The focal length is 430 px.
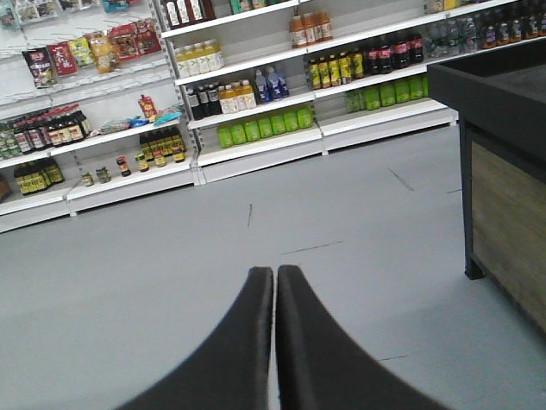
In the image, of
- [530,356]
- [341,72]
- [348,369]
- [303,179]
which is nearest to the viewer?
[348,369]

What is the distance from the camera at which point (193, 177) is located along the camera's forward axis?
298.8cm

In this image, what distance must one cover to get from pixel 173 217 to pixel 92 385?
125.8 centimetres

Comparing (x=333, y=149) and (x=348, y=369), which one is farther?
(x=333, y=149)

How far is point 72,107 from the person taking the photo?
10.119 ft

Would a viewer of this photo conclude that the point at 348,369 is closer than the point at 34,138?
Yes

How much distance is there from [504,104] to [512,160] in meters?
0.202

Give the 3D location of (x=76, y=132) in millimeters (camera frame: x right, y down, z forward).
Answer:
(-1339, -495, 2908)

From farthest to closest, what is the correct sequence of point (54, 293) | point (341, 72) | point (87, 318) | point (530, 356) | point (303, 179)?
1. point (341, 72)
2. point (303, 179)
3. point (54, 293)
4. point (87, 318)
5. point (530, 356)

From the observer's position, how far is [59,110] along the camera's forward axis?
306.9 cm

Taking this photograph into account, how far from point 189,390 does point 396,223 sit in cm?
198.0

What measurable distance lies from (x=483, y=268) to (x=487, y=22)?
2122mm

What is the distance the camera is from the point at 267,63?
293.2 cm

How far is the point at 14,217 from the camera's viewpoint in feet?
9.990

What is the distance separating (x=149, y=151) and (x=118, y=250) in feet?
3.312

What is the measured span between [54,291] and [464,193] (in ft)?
6.216

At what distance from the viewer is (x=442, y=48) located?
9.654 ft

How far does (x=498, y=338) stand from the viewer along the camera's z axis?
1.261 metres

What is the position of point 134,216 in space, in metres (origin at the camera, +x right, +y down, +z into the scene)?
(-0.891, 0.072, 2.765)

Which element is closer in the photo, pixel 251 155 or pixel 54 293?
pixel 54 293

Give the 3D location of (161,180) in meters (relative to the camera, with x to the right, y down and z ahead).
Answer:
(-0.780, -0.169, 2.986)

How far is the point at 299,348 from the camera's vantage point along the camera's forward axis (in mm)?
79

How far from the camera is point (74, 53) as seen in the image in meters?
2.953
